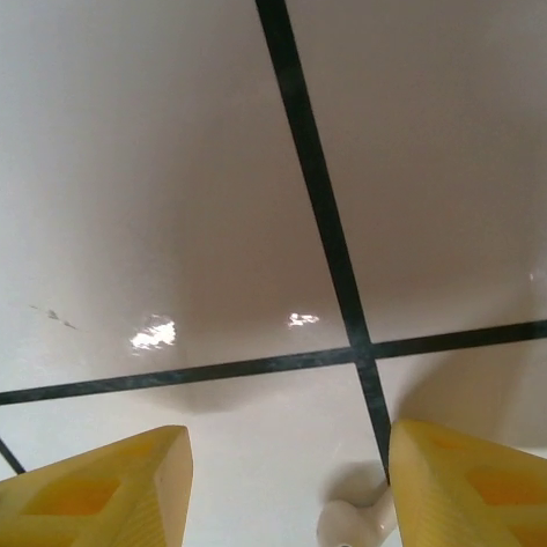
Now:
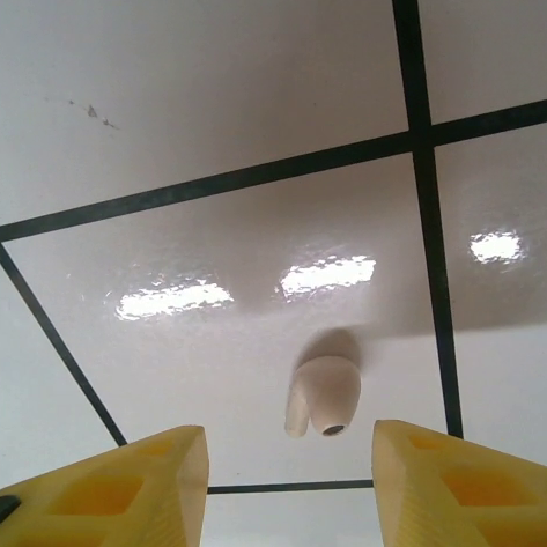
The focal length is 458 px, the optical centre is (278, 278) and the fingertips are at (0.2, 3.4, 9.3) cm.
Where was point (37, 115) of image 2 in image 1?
[3, 314]
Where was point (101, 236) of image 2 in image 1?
[69, 409]
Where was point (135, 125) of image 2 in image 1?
[93, 327]
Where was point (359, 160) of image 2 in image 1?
[304, 366]
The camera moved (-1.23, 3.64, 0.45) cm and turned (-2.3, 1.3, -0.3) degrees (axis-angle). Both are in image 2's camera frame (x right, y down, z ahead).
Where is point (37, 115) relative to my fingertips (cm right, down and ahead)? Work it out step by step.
Match in image 1: (3, 314)
Lens distortion: small
With the camera's turn undone = (3, 314) rotated by (2.3, -1.3, 0.3) degrees = (-11, 294)
Shift in y = 294 - 115 = 179 px
Pixels from centre = 294 - 278 = 16 px
Depth = (focal length * move down - pixels from centre * move ahead) / shift = (458 * 3.64 - 16 * 0.45) / 179 = (1667.12 - 7.2) / 179 = 1659.92 / 179 = 9.3 cm
Right of the camera = (x - centre x) * depth / focal length = (37 - 278) * 9.3 / 458 = -4.9 cm
Down from the camera = (y - centre y) * depth / focal length = (115 - 278) * 9.3 / 458 = -3.3 cm
Offset = (right, down, depth) - fingertips = (-4.9, -3.3, 9.3) - (0.2, 3.4, 9.3) = (-5.1, -6.7, 0.0) cm
If I closed now, would that point be between the fingertips? no
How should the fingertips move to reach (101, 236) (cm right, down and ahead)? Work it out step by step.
Match in image 1: (69, 409)
Lens distortion: small
With the camera's turn undone = (69, 409) rotated by (2.3, -1.3, 0.3) degrees = (58, 389)
Shift in y = 389 - 236 = 153 px
Pixels from centre = 389 - 278 = 111 px
Depth = (focal length * move down - pixels from centre * move ahead) / shift = (458 * 3.64 - 111 * 0.45) / 153 = (1667.12 - 49.95) / 153 = 1617.17 / 153 = 10.6 cm
Right of the camera = (x - centre x) * depth / focal length = (101 - 278) * 10.6 / 458 = -4.1 cm
Down from the camera = (y - centre y) * depth / focal length = (236 - 278) * 10.6 / 458 = -1.0 cm
Offset = (right, down, depth) - fingertips = (-4.1, -1.0, 10.6) - (0.2, 3.4, 9.3) = (-4.3, -4.4, 1.3) cm
If I closed now, would that point be between the fingertips? no
